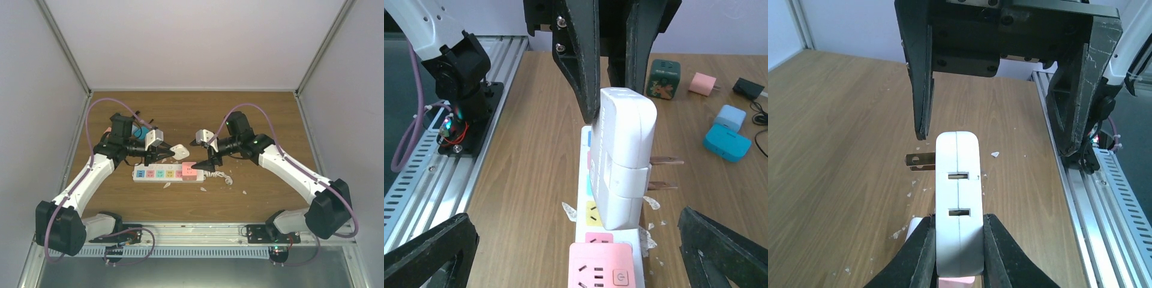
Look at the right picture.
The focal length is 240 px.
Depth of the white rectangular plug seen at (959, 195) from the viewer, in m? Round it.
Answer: about 0.08 meters
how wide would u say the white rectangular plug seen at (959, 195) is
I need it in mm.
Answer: about 16 millimeters
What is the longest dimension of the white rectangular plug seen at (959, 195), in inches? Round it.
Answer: about 2 inches
